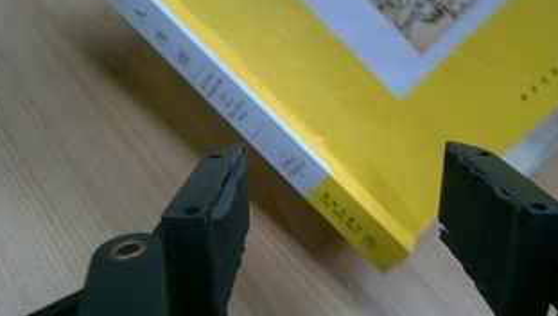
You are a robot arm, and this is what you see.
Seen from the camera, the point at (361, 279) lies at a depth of 18.3 centimeters.
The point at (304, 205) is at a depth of 20.4 centimeters.
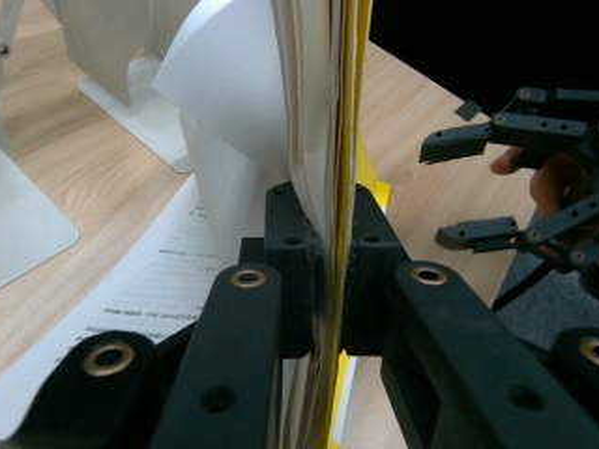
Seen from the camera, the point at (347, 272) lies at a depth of 8.7 centimeters.
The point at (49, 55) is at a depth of 34.8 centimeters.
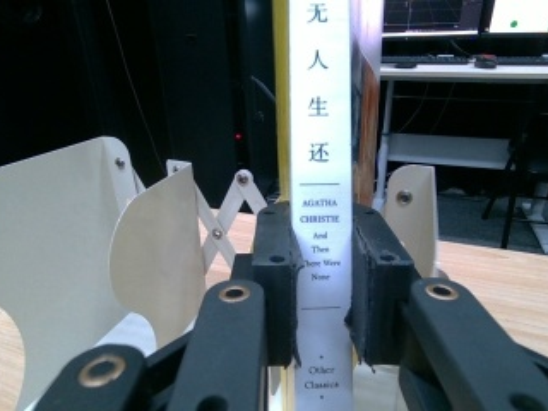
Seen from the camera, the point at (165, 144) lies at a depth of 186.9 centimeters.
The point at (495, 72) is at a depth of 128.7 centimeters.
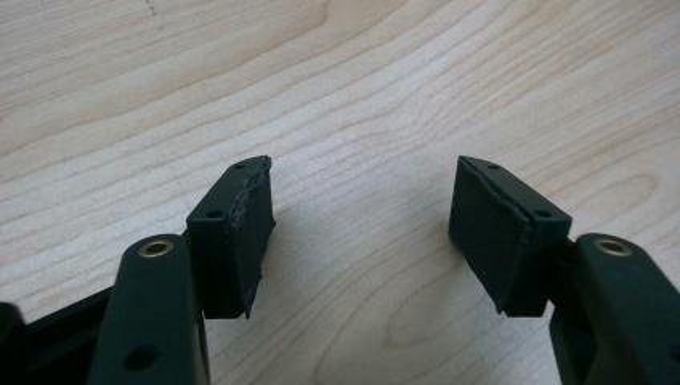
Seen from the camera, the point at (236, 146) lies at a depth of 11.9 centimeters.
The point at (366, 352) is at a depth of 9.1 centimeters.
